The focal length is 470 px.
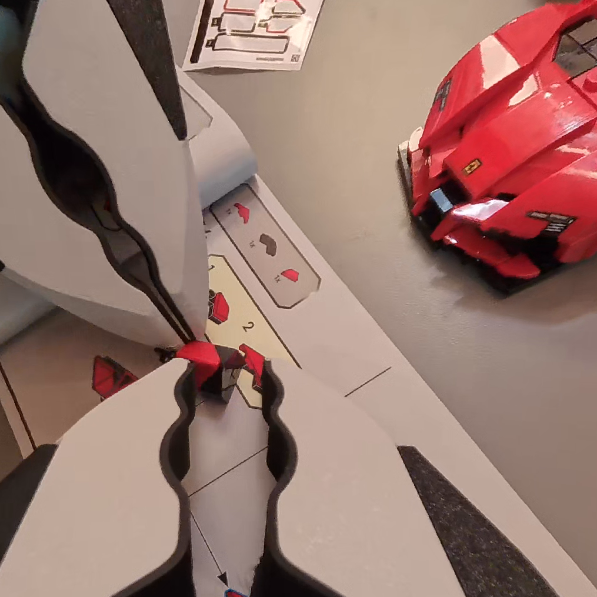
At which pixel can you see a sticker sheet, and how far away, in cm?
(260,6), 22.7 cm

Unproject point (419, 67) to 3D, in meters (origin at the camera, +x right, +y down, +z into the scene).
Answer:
(0.041, -0.078, 0.200)

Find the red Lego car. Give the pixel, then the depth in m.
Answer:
(587, 150), 0.145 m

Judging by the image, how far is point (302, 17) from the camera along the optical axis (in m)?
0.223

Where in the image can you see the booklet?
[459,474]

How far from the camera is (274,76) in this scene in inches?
8.35

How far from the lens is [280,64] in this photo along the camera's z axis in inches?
8.44

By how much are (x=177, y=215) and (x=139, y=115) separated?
0.025 m

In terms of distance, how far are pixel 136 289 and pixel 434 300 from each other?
9.0 cm

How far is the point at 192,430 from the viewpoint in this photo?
0.145 meters

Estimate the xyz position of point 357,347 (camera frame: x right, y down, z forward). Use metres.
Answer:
(0.017, 0.017, 0.152)

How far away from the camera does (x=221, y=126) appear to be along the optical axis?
6.89 inches

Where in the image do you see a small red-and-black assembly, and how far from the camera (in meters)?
(216, 373), 0.141 meters

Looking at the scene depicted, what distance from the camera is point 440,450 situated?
0.134 metres

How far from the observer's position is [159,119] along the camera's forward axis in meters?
0.130

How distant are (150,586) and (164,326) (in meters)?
0.088

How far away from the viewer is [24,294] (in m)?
0.161
